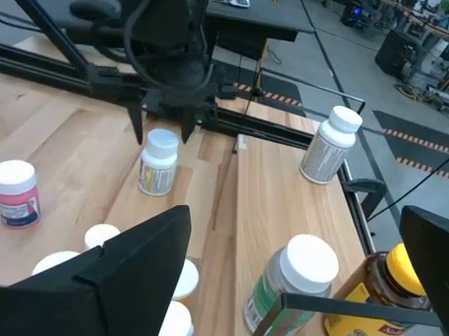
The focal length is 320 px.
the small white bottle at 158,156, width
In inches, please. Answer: 1.9 in
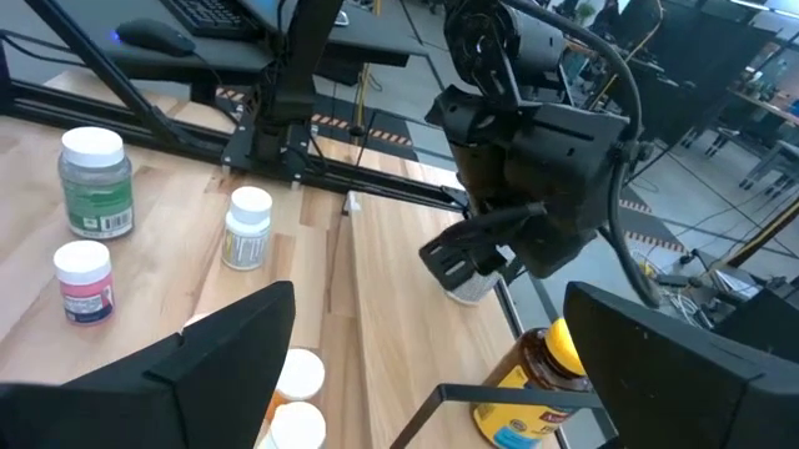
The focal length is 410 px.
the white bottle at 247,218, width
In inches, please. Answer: 1.9 in
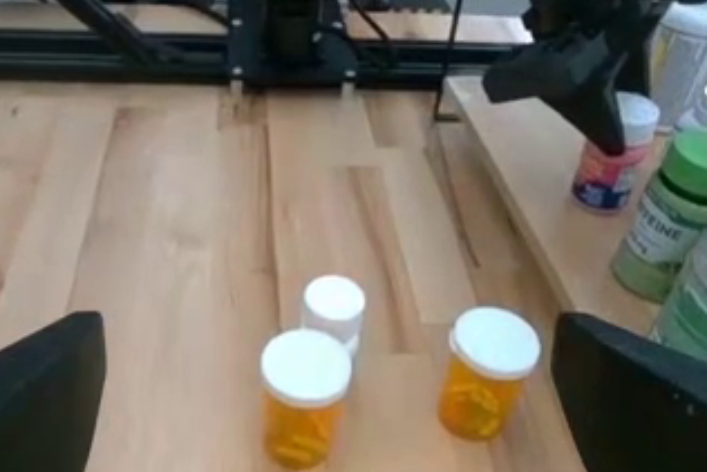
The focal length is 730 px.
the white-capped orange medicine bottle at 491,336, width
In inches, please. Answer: 1.5 in
